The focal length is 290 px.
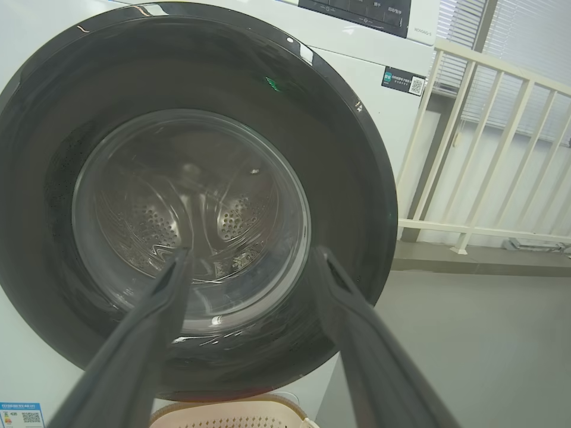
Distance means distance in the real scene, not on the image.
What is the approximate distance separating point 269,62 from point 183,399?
18.35 inches

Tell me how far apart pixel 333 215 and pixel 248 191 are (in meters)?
0.127

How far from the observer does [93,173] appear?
13.62 inches

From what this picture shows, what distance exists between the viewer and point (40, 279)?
0.323m

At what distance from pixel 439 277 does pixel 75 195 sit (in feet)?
5.707

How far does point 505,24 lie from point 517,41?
0.120 meters

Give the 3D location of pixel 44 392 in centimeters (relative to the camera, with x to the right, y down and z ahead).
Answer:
(-38.7, 28.9, 40.1)

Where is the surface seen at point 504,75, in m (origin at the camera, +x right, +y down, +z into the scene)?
(1.103, -0.697, 1.564)

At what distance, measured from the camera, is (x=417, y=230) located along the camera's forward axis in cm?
191.2

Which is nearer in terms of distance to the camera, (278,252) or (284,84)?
(284,84)

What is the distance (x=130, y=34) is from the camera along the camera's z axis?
0.263m

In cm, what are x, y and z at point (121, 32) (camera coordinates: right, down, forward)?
(-15.3, -17.1, 26.0)

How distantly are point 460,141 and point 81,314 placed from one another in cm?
189.5

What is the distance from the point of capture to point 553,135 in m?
1.791

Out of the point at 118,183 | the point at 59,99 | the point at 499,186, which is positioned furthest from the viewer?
the point at 499,186

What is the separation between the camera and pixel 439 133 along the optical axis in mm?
1699

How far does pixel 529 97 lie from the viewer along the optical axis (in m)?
1.647

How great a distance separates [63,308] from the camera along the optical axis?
34.1cm

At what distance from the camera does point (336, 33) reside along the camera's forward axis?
0.373 m

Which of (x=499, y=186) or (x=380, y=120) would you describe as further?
(x=499, y=186)

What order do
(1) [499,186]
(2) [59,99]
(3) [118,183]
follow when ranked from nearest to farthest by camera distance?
1. (2) [59,99]
2. (3) [118,183]
3. (1) [499,186]

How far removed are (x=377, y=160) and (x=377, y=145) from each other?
0.016 m

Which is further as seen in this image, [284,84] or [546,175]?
[546,175]
